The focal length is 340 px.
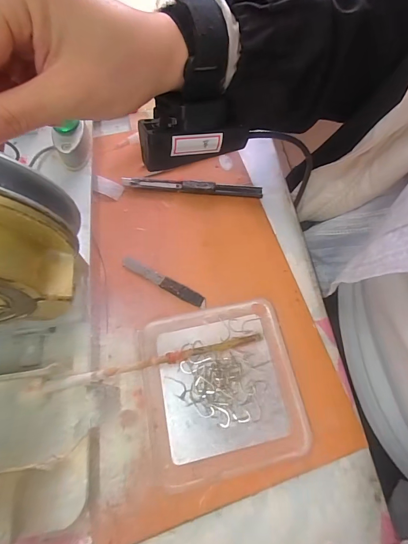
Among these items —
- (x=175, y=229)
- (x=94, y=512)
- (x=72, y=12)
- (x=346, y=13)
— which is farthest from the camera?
(x=175, y=229)

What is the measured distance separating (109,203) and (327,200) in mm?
206

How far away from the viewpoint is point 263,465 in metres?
0.263

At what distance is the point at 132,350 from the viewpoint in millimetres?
276

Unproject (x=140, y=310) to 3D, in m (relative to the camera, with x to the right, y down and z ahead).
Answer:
(-0.052, 0.027, 0.289)

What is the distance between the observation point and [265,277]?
30.1 cm

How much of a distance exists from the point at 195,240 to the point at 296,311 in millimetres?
106

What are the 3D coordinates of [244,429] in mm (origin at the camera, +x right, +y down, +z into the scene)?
(29, 105, 267)

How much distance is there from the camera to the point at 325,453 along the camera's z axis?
26.5 cm

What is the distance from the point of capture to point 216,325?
0.934ft

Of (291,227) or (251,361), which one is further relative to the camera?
(291,227)

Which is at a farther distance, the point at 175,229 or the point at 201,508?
the point at 175,229

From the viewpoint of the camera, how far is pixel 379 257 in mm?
209

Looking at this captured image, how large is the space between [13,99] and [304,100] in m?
0.188

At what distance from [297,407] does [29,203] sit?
9.21 inches

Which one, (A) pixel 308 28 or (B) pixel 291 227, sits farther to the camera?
(B) pixel 291 227

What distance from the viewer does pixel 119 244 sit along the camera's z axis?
308 millimetres

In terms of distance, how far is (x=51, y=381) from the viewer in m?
0.245

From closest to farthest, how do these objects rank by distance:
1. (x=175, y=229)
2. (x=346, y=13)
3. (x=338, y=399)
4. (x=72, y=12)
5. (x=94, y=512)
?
(x=72, y=12) → (x=346, y=13) → (x=94, y=512) → (x=338, y=399) → (x=175, y=229)

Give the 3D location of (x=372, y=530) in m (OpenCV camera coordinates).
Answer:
(0.109, 0.161, 0.257)

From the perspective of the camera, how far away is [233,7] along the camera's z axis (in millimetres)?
172

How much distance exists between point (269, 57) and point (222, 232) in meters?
0.157
